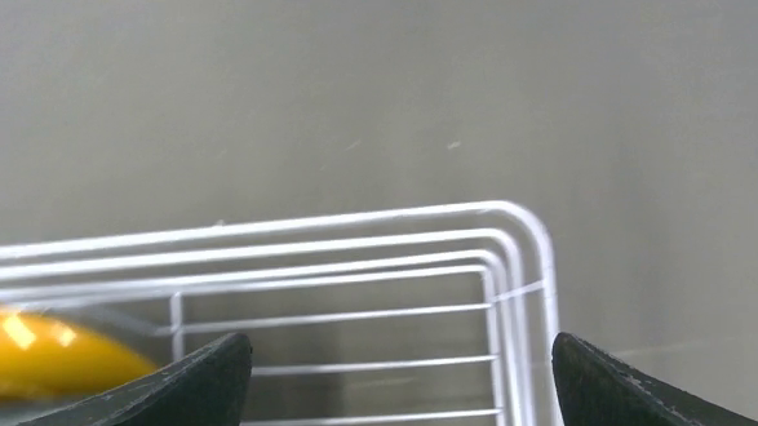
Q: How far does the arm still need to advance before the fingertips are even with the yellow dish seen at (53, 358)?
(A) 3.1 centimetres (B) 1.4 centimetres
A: (A)
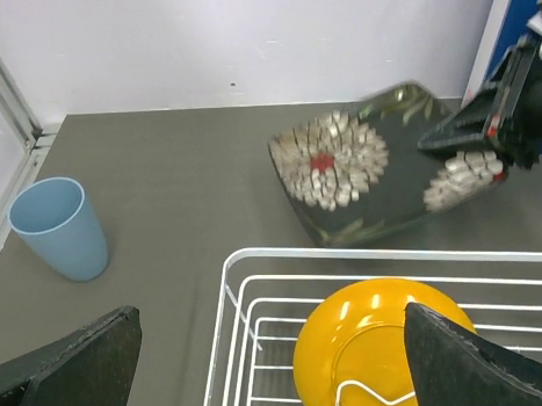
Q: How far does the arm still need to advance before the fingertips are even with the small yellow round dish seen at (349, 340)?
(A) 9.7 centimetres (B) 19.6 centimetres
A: (A)
